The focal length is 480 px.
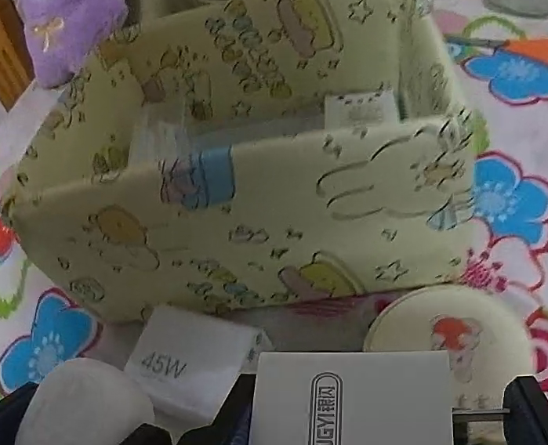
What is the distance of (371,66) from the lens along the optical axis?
0.28 meters

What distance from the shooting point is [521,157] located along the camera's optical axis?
0.848ft

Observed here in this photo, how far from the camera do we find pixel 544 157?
0.25 meters

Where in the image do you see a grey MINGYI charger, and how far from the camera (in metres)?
(353, 436), 0.093 metres

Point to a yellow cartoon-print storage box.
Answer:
(251,213)

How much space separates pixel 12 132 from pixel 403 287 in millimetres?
455

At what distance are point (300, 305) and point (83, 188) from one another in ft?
0.38

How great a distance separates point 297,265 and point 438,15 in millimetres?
322

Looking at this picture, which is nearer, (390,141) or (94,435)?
(94,435)

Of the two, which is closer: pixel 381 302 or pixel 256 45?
pixel 381 302

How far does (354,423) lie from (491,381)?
0.10m

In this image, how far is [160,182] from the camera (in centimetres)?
16.6

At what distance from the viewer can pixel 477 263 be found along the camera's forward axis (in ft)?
0.72

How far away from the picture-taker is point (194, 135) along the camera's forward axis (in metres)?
0.33

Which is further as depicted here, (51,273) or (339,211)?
(51,273)

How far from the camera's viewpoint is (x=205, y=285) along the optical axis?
0.708 ft

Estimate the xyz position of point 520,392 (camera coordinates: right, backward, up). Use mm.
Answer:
(54, -93, -39)

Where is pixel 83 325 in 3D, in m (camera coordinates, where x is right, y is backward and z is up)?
(-0.113, -0.262, -0.056)

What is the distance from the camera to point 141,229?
0.606ft

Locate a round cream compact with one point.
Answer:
(455, 346)
